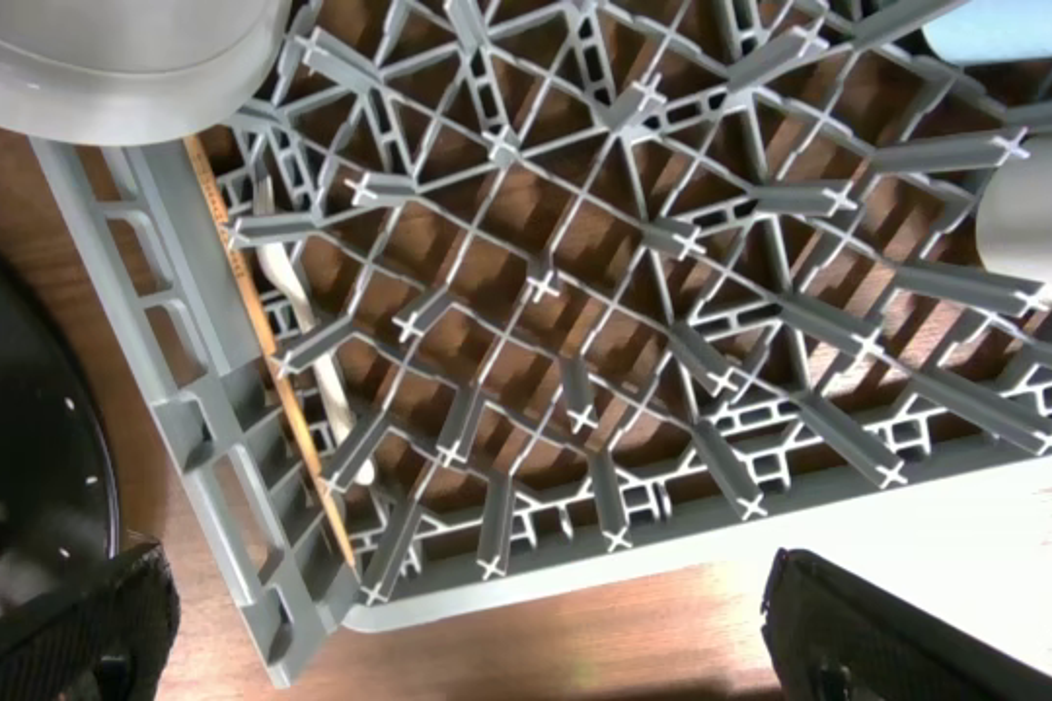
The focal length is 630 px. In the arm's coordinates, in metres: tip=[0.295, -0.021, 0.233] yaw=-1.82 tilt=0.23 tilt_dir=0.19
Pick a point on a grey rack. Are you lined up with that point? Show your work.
Grey rack: at (302, 596)
Where the gripper would land: (519, 319)
Offset right in the image ≈ -0.102 m
Offset up in the image ≈ -0.131 m
Image right, in the arm's axes = (cos(yaw), sin(yaw)) = (cos(-1.82), sin(-1.82)) = (-0.247, -0.969)
Image up, in the arm's axes = (-sin(yaw), cos(yaw)) = (0.969, -0.247)
Move = offset right × image right + offset up × image up = -0.102 × (-0.247, -0.969) + (-0.131) × (0.969, -0.247) = (-0.102, 0.131) m
Goal = tip + move = (0.295, -0.021) + (-0.102, 0.131) = (0.193, 0.110) m
Length of the move = √((-0.102)² + 0.131²) = 0.166 m
Lined up (within 0.02 m)? 0.166 ≥ 0.02, so no
